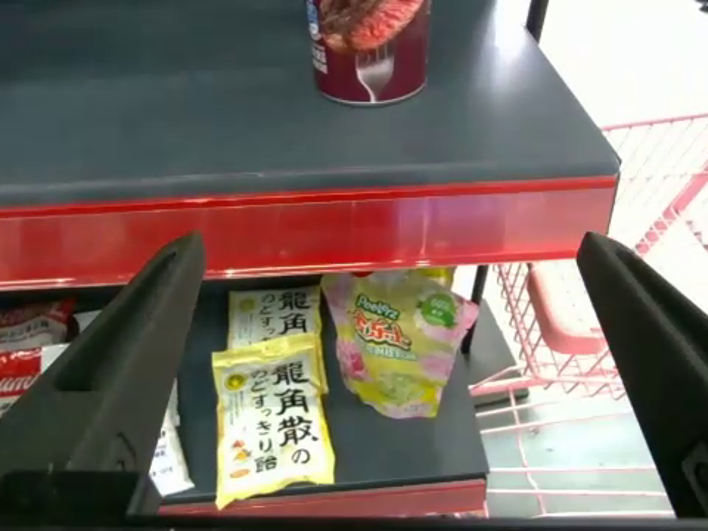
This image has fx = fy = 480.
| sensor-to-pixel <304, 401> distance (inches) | 19.0 |
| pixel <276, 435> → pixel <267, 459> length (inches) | 0.9 |
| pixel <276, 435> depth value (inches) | 18.3 |
